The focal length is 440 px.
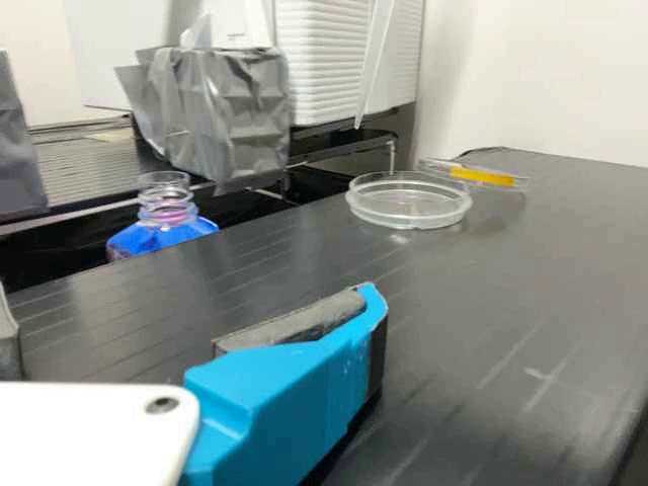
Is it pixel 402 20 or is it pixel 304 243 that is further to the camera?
pixel 402 20

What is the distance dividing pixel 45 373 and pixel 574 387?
0.641ft

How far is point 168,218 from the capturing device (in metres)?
0.314

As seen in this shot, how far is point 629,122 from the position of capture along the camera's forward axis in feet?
1.863

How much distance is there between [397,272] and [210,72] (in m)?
0.261

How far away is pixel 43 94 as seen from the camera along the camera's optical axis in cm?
88.7

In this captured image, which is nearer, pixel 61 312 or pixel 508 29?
pixel 61 312

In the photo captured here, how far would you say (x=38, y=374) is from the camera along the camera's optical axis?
0.170m

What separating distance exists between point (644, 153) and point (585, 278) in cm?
44.4

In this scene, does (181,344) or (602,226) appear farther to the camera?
(602,226)

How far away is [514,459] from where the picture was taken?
0.130 metres

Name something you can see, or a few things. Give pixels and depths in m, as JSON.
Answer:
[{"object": "lid", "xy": [476, 173], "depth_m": 0.348}, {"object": "dish", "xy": [408, 199], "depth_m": 0.369}]

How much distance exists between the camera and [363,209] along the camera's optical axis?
32.8 cm

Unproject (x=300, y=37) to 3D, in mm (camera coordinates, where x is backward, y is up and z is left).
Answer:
(-443, 205, 24)

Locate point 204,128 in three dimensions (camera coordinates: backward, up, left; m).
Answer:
(-0.413, 0.107, 0.112)

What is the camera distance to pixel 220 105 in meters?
0.393

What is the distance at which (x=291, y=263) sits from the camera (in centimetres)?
26.0

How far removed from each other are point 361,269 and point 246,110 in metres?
0.238
